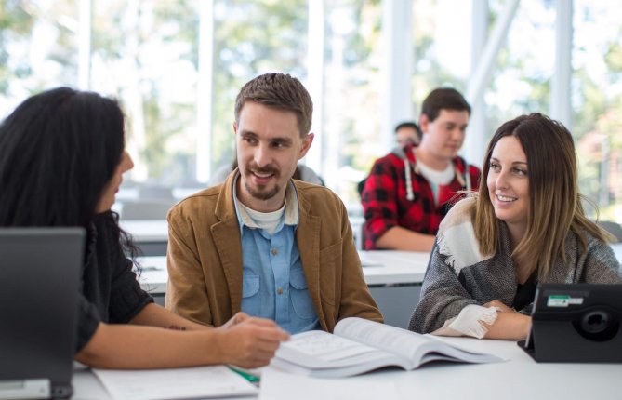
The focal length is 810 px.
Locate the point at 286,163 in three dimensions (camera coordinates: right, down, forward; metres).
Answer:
(-0.07, -0.10, 2.27)

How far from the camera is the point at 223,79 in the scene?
7680mm

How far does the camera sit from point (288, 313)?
2.30 metres

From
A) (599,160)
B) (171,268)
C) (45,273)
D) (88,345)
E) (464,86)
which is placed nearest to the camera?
(45,273)

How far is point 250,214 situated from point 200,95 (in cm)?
551

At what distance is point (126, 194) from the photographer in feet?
24.7

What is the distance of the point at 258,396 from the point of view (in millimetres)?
1438

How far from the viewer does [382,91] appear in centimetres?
810

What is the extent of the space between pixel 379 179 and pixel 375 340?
2288mm

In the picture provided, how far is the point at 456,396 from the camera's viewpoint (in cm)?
150

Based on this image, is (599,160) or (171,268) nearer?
(171,268)

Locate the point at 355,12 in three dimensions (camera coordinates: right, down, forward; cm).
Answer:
(45, -188, 816)

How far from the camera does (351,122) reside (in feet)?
26.8

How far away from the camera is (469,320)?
6.86 ft

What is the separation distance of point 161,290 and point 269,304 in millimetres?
464

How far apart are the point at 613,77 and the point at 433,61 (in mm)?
1888

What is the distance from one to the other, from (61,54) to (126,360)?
19.8ft

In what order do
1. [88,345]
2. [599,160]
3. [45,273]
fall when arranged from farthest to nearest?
[599,160] → [88,345] → [45,273]

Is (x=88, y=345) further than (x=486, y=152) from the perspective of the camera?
No

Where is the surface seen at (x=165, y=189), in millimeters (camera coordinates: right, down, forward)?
(-1245, -91, 6922)

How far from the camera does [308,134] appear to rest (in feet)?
7.92

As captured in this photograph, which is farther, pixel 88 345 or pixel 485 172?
pixel 485 172

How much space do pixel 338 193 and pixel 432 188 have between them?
4131 millimetres
